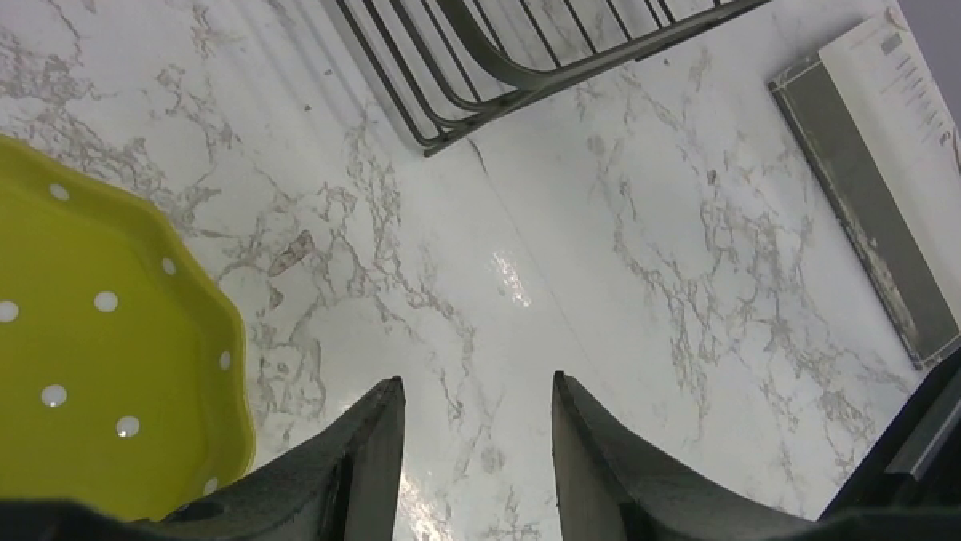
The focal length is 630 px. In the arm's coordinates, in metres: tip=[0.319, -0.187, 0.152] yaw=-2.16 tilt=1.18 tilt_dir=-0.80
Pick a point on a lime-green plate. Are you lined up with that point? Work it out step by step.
Lime-green plate: pixel (106, 392)
Going straight down, the gripper lands at: (337, 431)
Error right in the picture ≈ -0.088 m
Error up in the picture ≈ 0.011 m
Picture right, in the arm's axes = (cos(yaw), sin(yaw)) = (cos(-2.16), sin(-2.16)) = (-0.556, -0.831)
Picture up, in the arm's axes = (-sin(yaw), cos(yaw)) = (0.831, -0.556)
Move = error right * picture right + error up * picture up = -0.088 * (-0.556, -0.831) + 0.011 * (0.831, -0.556) = (0.058, 0.067) m
Goal = tip + move = (0.319, -0.187) + (0.058, 0.067) = (0.377, -0.120) m
Distance to move = sqrt(0.058^2 + 0.067^2) = 0.089 m
Lined up (within 0.02 m)? 0.089 >= 0.02, so no
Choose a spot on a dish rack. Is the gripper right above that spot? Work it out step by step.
Dish rack: pixel (470, 23)
Going straight down, the gripper lands at: (337, 431)
Error right in the picture ≈ 0.009 m
Error up in the picture ≈ 0.123 m
Picture right, in the arm's axes = (cos(yaw), sin(yaw)) = (cos(-2.16), sin(-2.16)) = (-0.556, -0.831)
Picture up, in the arm's axes = (-sin(yaw), cos(yaw)) = (0.831, -0.556)
Move = error right * picture right + error up * picture up = 0.009 * (-0.556, -0.831) + 0.123 * (0.831, -0.556) = (0.097, -0.076) m
Goal = tip + move = (0.319, -0.187) + (0.097, -0.076) = (0.416, -0.263) m
Distance to move = sqrt(0.097^2 + (-0.076)^2) = 0.123 m
Lined up (within 0.02 m)? 0.123 >= 0.02, so no
